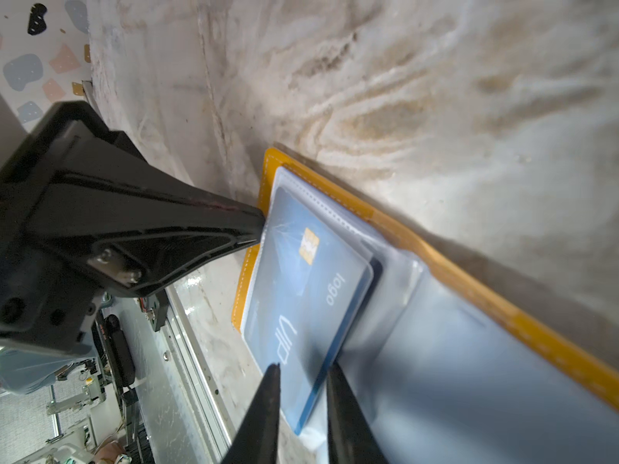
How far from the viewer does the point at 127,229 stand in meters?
0.095

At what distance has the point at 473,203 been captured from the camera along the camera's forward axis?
2.64 inches

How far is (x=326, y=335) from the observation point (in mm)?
91

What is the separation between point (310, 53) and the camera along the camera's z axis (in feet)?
0.307

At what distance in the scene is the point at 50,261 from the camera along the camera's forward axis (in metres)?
0.096

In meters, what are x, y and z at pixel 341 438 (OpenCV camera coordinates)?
(0.008, 0.047, 0.064)

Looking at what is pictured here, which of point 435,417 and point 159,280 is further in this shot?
point 159,280

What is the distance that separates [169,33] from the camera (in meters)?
0.170

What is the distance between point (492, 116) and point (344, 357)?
0.256 feet

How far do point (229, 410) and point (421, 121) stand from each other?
9.10 inches

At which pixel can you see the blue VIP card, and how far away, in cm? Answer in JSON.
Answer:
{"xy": [299, 293], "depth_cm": 10.0}

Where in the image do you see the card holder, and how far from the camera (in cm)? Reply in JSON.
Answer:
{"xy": [460, 277], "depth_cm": 6.9}

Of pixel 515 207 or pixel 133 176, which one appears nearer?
pixel 515 207

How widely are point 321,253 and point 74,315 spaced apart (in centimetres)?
12.1

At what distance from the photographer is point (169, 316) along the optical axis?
0.940 ft

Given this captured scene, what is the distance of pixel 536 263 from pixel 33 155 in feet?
0.589

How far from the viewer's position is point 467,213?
0.224 feet

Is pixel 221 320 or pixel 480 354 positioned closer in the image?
pixel 480 354

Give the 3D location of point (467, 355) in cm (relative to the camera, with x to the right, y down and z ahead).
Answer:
(4.0, 2.9, 6.7)
